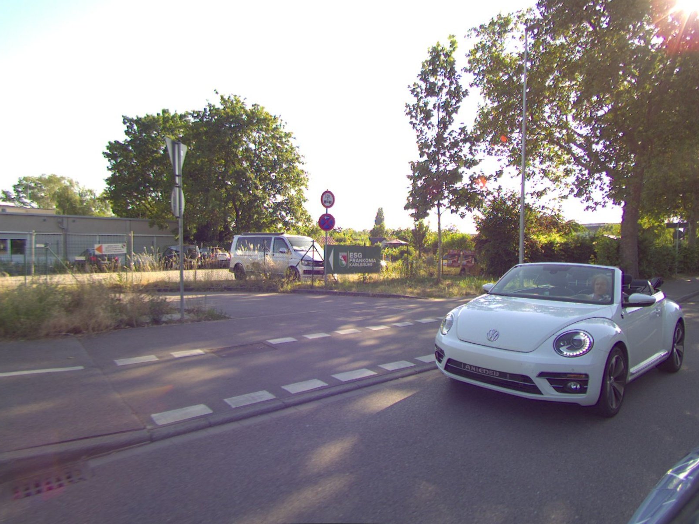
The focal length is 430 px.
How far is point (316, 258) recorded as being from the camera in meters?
15.9

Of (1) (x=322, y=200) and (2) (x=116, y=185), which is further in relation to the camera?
(2) (x=116, y=185)

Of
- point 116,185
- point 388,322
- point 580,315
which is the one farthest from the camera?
point 116,185

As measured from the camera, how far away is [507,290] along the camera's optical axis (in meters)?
5.51

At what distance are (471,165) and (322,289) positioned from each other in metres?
6.87

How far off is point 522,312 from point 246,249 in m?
12.4

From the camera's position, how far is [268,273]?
15.1 m

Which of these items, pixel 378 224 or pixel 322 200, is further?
pixel 378 224

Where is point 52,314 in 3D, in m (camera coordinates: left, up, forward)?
(4.45, -0.76, 6.35)

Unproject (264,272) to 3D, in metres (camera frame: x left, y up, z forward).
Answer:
(3.02, -0.35, 15.38)

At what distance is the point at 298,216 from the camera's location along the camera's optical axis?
40.5 metres

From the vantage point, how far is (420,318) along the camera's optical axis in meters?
9.09

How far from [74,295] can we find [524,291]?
7619 mm

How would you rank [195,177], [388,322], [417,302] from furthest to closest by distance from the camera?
[195,177] > [417,302] > [388,322]

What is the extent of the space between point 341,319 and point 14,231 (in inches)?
1340

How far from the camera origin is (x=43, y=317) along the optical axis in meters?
6.35

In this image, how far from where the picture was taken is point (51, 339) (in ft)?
19.5

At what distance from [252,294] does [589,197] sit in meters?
15.7

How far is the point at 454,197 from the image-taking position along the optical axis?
16.2 m

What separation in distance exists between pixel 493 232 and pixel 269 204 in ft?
71.4

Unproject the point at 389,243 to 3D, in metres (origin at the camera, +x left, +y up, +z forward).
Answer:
(-5.77, 2.61, 62.62)

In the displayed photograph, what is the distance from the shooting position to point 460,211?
51.6ft

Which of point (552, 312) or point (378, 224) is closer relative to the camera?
point (552, 312)
